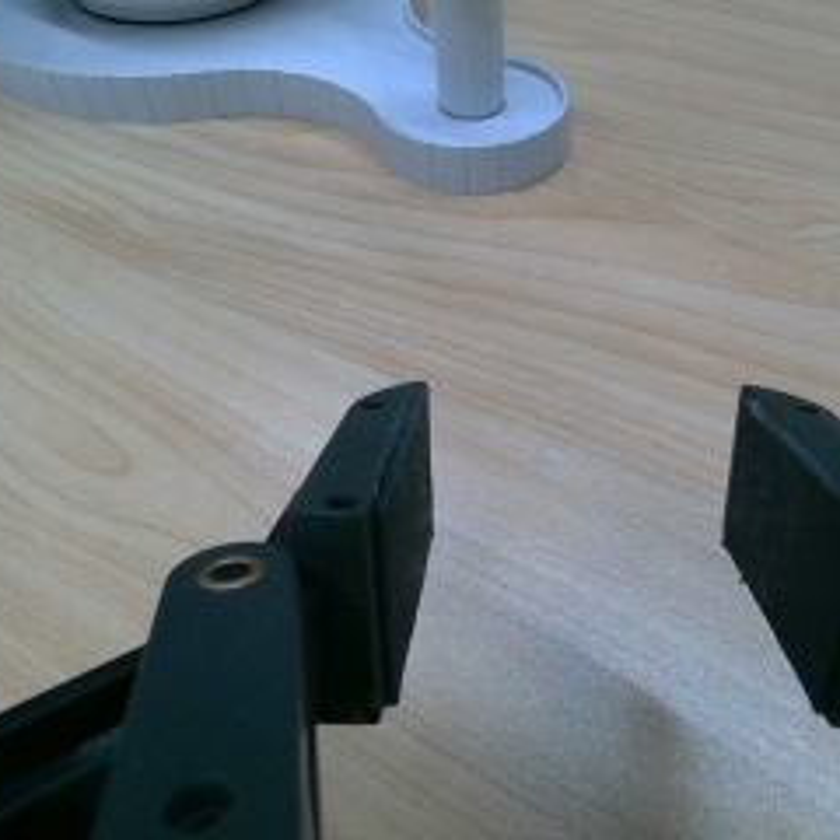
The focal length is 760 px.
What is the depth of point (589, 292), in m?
0.190
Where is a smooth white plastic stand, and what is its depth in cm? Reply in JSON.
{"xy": [327, 61], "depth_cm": 24.1}
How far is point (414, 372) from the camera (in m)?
0.171
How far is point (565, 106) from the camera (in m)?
0.222
